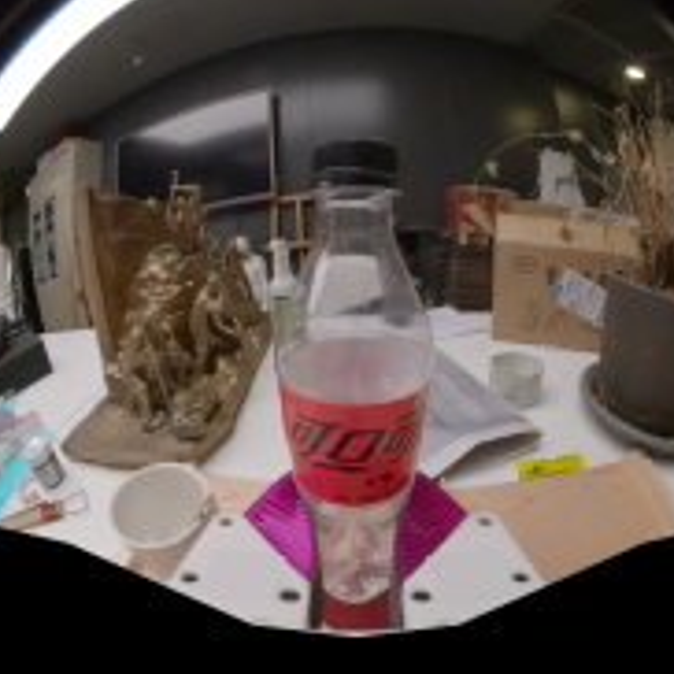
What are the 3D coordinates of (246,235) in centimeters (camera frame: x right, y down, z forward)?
(-67.8, -75.2, 225.2)

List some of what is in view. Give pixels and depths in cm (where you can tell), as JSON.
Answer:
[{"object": "table", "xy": [590, 438], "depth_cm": 30.5}, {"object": "clear plastic bottle", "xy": [353, 368]}, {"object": "yellow tag", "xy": [553, 468], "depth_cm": 26.8}, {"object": "red label", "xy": [353, 424], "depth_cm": 8.2}, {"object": "small white cup", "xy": [161, 509], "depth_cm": 21.9}]

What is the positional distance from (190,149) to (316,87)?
1.034 metres

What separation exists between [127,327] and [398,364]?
515mm

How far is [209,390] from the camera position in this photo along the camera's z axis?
40.7 centimetres

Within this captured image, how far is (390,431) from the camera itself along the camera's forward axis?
8.4cm

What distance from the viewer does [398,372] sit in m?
0.080

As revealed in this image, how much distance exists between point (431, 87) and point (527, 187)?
103.7 cm

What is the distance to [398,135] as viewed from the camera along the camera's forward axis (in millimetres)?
1899

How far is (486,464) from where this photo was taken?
1.020 feet

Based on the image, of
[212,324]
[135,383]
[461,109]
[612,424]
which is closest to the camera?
[612,424]

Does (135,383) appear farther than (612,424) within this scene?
Yes

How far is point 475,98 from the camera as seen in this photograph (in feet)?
5.624

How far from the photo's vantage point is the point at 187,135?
190.1cm

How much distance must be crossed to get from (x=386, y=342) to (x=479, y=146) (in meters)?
2.459

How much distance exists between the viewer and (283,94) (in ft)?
6.021

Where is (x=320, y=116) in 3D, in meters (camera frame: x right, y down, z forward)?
(-0.143, -1.552, 1.891)

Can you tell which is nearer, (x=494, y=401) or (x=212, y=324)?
(x=494, y=401)
